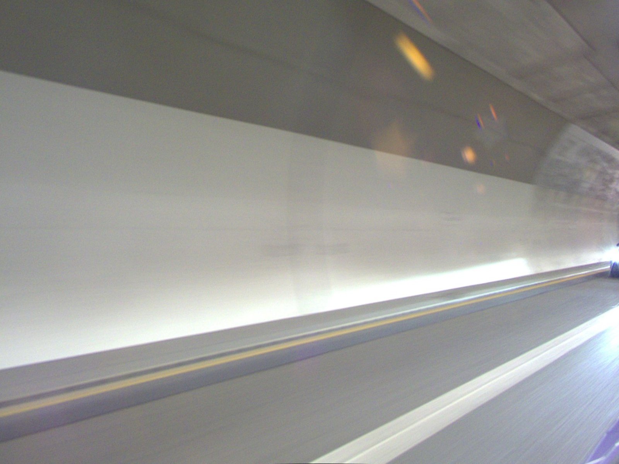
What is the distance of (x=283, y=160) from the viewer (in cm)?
642

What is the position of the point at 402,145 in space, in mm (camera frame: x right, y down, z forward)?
(1999, -1782, 8131)

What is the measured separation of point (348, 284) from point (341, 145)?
2489mm

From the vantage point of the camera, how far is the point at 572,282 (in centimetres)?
1089

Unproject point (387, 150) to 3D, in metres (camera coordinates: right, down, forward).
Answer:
(1.61, -1.62, 7.91)

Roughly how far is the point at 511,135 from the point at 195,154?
8975mm

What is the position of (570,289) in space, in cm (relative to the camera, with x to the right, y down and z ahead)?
(671, 142, 966)

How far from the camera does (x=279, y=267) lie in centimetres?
632

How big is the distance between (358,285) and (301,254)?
137 centimetres

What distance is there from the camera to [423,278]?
28.3 ft

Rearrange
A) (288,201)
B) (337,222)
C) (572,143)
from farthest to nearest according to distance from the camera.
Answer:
(572,143), (337,222), (288,201)

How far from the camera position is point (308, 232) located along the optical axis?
22.4 feet

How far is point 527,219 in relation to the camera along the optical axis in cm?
1281

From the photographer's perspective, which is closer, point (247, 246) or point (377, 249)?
point (247, 246)

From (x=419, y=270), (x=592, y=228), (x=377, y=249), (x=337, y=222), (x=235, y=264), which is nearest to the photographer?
(x=235, y=264)

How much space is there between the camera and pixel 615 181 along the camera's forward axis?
722 inches

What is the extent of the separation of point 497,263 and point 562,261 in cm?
527

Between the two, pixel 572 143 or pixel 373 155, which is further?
pixel 572 143

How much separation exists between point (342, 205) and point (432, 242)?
121 inches

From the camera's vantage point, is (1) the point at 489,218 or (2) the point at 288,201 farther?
(1) the point at 489,218

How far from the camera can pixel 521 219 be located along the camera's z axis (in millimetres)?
12521

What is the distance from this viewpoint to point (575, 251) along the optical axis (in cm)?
1562

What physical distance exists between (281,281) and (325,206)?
1669mm
